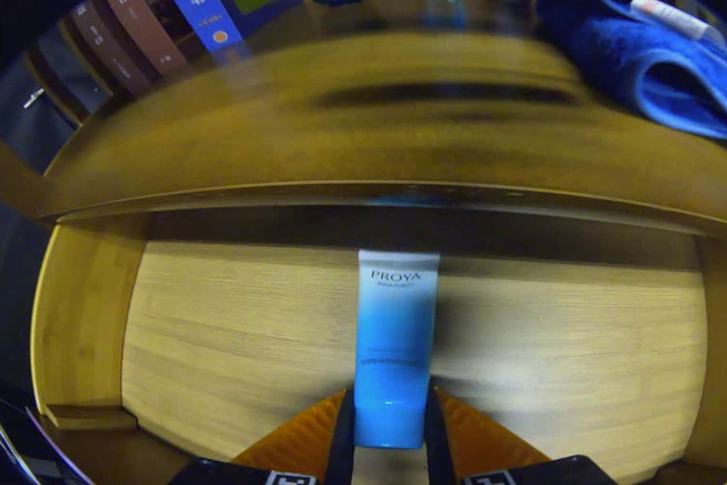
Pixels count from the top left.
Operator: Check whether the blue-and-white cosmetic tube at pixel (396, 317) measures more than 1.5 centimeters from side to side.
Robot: Yes.
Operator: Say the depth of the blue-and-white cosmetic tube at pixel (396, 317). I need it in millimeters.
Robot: 129 millimeters.
